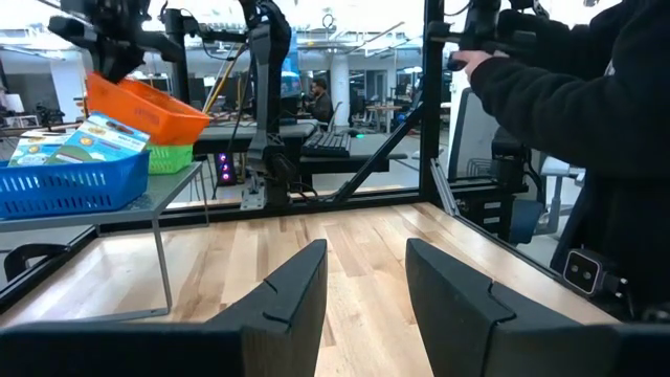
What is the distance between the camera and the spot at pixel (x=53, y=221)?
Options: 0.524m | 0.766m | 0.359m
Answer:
0.359m
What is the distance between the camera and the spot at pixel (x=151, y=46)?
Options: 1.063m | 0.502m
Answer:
0.502m
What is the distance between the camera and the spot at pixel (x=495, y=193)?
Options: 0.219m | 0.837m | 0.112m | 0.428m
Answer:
0.837m
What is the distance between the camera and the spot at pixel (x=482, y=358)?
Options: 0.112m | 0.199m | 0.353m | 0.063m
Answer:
0.063m
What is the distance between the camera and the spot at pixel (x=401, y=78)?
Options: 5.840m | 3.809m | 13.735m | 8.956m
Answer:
3.809m
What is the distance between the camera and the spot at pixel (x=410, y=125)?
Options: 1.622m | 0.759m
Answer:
0.759m
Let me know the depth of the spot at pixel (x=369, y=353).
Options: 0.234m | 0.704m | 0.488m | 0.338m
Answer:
0.338m
